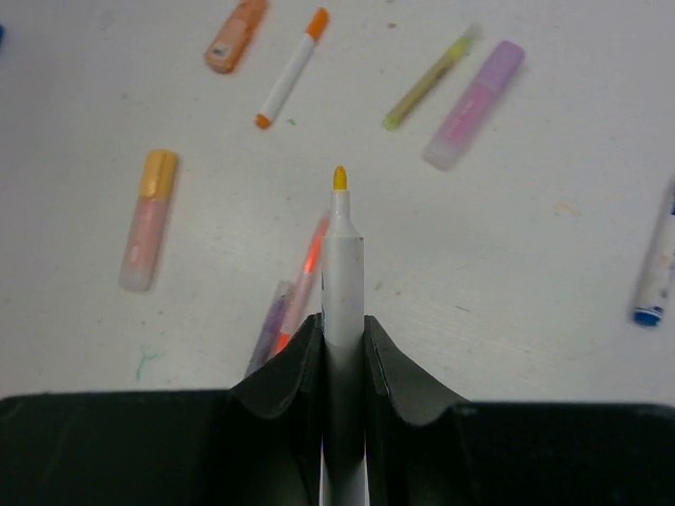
Looking at this photo, what's the depth of the spot at pixel <366, 362>?
(A) 10.7 centimetres (B) 43.0 centimetres (C) 21.5 centimetres (D) 5.4 centimetres
Answer:
(A)
So how far away from us is the spot at pixel <391, 303> in this picture?
(A) 14.4 centimetres (B) 30.6 centimetres
Answer:
(B)
Give an estimate of the distance between the spot at pixel <391, 303> and the spot at pixel <33, 348>.
(A) 150.8 centimetres (B) 49.6 centimetres (C) 86.4 centimetres (D) 28.4 centimetres
Answer:
(D)
From where this photo was taken, how far away is the spot at pixel <552, 181>?
(A) 107.2 centimetres (B) 58.2 centimetres (C) 17.2 centimetres (D) 31.7 centimetres
Answer:
(D)
I wonder if the spot at pixel <215, 71> is further away from the camera than the spot at pixel <437, 335>.
(A) Yes (B) No
Answer:
(A)
Measure how far the spot at pixel <366, 362> and the spot at pixel <188, 221> are from each other.
(A) 66.9 centimetres (B) 105.0 centimetres (C) 42.7 centimetres (D) 27.2 centimetres
Answer:
(D)
How distant is the spot at pixel <215, 71> from the spot at pixel <437, 335>?
(A) 29.6 centimetres (B) 62.9 centimetres (C) 13.9 centimetres
Answer:
(A)
depth of the spot at pixel <33, 348>
(A) 71.2 centimetres (B) 32.4 centimetres
Answer:
(B)
